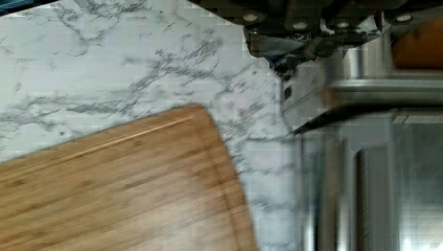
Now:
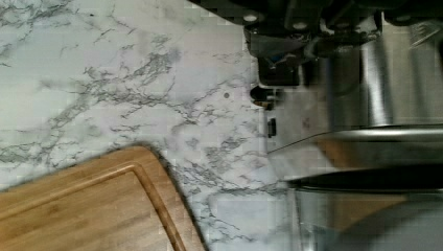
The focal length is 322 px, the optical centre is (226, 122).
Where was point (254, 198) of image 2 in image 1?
[270, 145]
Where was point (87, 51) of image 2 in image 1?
[157, 38]
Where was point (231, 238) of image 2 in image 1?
[252, 171]
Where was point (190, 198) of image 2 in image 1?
[226, 143]
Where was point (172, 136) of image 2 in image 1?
[216, 100]
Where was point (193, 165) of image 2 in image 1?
[229, 121]
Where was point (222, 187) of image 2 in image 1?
[248, 137]
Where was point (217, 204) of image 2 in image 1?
[244, 148]
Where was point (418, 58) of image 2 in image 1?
[374, 46]
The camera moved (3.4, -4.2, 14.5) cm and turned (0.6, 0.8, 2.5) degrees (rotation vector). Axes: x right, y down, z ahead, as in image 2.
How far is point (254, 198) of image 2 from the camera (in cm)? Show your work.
Same point in image 1: (270, 145)
Lens distortion: small
With the camera's turn undone = (270, 145) rotated by (-0.6, -0.8, -2.5) degrees = (266, 147)
Shift in y = 147 - 198 = -51 px
Pixels from centre = 147 - 122 = 25 px
Depth = (focal length × move down - pixels from centre × move ahead) / shift = (322 × (-4.2) - 25 × 14.5) / (-51) = (-1352.4 - 362.5) / (-51) = -1714.9 / (-51) = 33.6 cm
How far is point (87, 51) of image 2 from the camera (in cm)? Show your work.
Same point in image 1: (157, 38)
Lens distortion: small
With the camera's turn undone = (157, 38) rotated by (-0.6, -0.8, -2.5) degrees = (149, 45)
Shift in x = 149 - 87 = 62 px
Pixels from centre = 149 - 226 = -77 px
Depth = (focal length × move right - pixels from centre × move ahead) / shift = (322 × 3.4 - (-77) × 14.5) / 62 = (1094.8 - (-1116.5)) / 62 = 2211.3 / 62 = 35.7 cm
